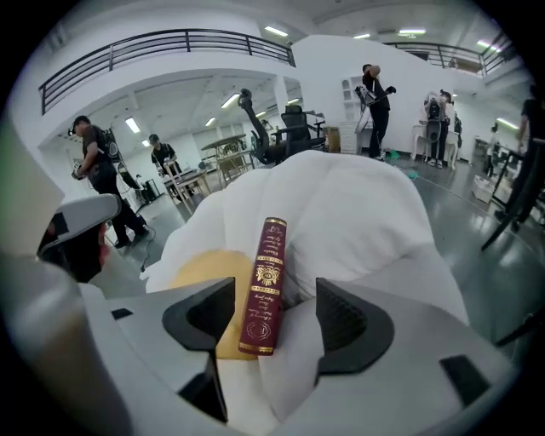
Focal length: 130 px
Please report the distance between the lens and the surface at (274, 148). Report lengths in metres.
I'd estimate 1.230 metres.
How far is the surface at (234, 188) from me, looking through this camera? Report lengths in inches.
20.3 inches.
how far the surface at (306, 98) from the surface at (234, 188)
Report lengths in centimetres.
The distance is about 422.1 centimetres.
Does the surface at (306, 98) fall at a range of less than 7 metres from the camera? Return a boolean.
True
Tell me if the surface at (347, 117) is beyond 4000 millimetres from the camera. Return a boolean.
False
